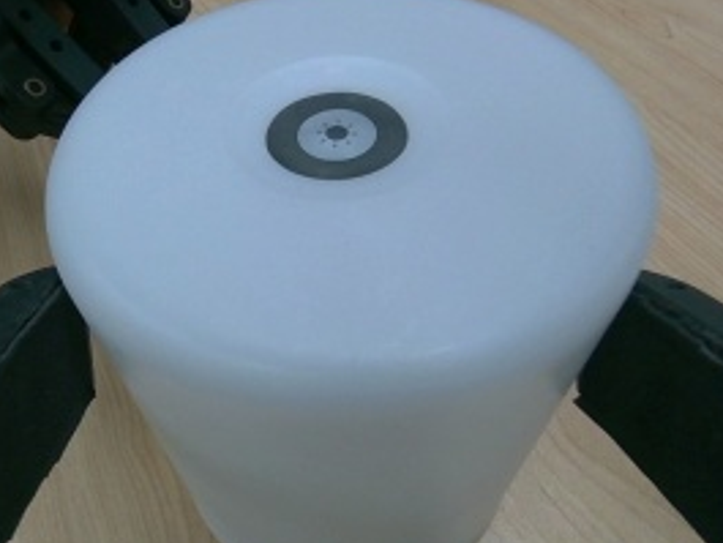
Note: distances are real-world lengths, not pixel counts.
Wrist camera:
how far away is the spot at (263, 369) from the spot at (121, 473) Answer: About 14cm, straight-line.
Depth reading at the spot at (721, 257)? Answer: 22cm, roughly.
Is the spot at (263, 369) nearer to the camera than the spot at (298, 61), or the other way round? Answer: Should be the spot at (263, 369).
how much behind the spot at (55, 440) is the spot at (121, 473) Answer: 9cm more distance.
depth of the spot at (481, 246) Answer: It's about 6cm away.
